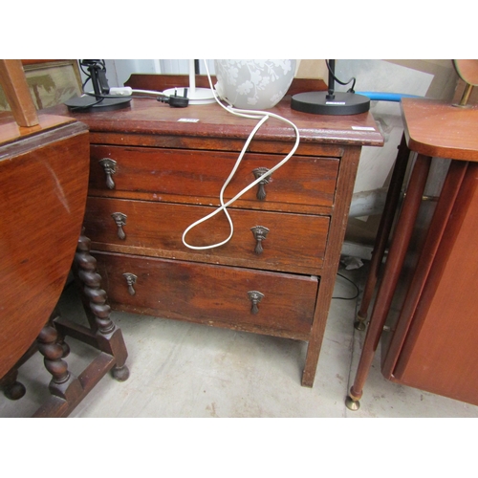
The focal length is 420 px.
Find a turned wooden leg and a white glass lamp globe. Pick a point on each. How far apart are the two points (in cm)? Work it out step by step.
Turned wooden leg: pixel (391, 275), depth ≈ 114.3 cm
White glass lamp globe: pixel (253, 81), depth ≈ 115.7 cm
Offset across the image ≈ 65.7 cm
Depth offset = 115.7 - 114.3 = 1.4 cm
Total distance = √(offset across the image² + depth offset²) = √(65.7² + 1.4²) = 65.7 cm
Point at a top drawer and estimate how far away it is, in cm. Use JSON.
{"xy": [210, 178], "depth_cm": 115.0}
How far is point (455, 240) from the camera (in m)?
0.980
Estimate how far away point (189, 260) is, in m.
1.320
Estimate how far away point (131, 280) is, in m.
1.391
